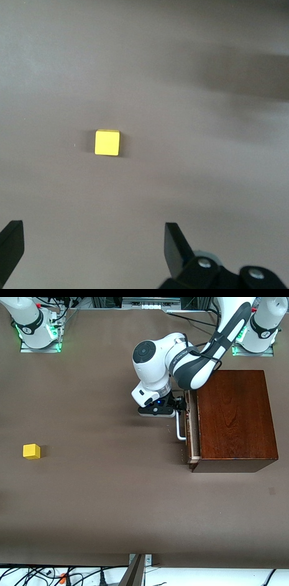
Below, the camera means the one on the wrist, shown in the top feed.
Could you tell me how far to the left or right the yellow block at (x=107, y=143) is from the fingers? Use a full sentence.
The lateral shift required before the jaws line up with the yellow block at (x=107, y=143) is 0.4 cm right.
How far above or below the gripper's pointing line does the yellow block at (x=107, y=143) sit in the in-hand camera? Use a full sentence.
The up/down offset of the yellow block at (x=107, y=143) from the tool axis, in the end effector's frame, is 1.5 cm up.
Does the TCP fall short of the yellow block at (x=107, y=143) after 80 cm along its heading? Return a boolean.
false
